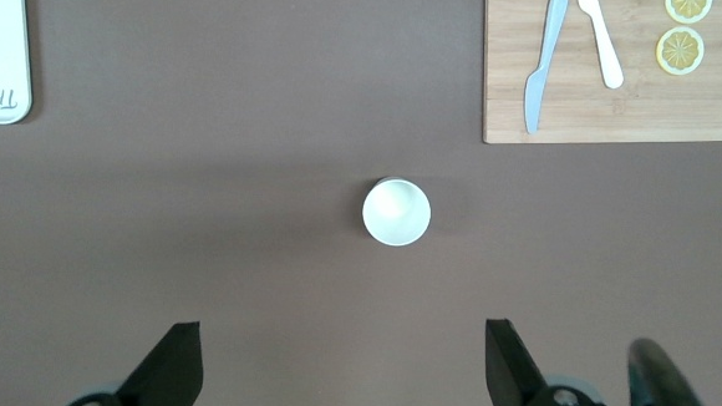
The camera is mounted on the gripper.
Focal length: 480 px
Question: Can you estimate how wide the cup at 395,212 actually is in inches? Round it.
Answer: 3

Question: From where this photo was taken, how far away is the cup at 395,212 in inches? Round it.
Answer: 22

